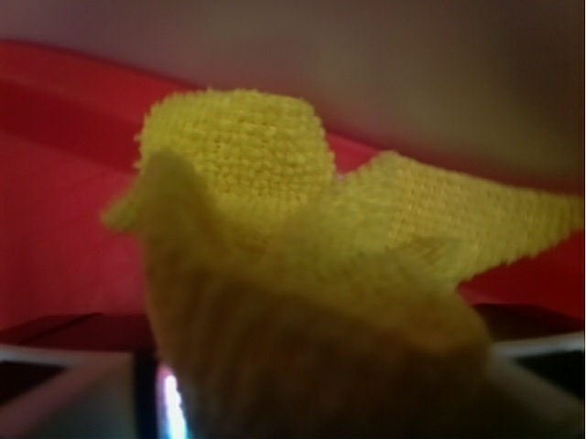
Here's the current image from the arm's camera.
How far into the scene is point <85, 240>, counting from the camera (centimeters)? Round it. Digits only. 7
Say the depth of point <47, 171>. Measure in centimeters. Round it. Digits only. 7
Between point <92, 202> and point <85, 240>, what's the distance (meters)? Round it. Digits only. 0.01
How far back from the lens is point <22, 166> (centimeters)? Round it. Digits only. 7
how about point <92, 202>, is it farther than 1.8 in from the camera yes
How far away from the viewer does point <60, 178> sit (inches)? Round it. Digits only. 3
